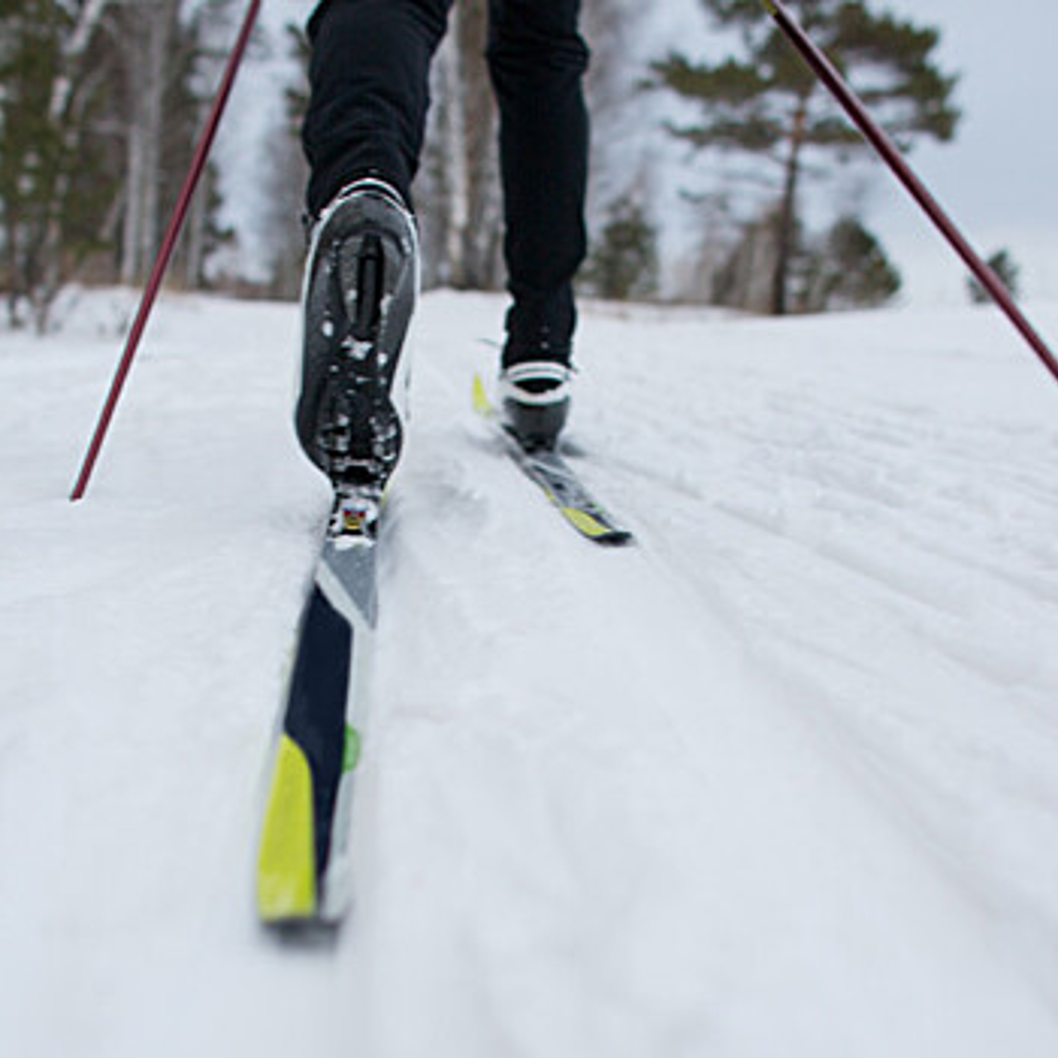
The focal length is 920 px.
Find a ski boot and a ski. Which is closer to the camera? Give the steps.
Ski boot: pixel (358, 340), depth ≈ 91.3 cm
Ski: pixel (321, 726), depth ≈ 62.8 cm
Compare the depths: 62.8 < 91.3
Answer: ski
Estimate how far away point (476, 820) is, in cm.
56.4
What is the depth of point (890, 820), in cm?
57.4
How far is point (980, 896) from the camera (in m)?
0.529
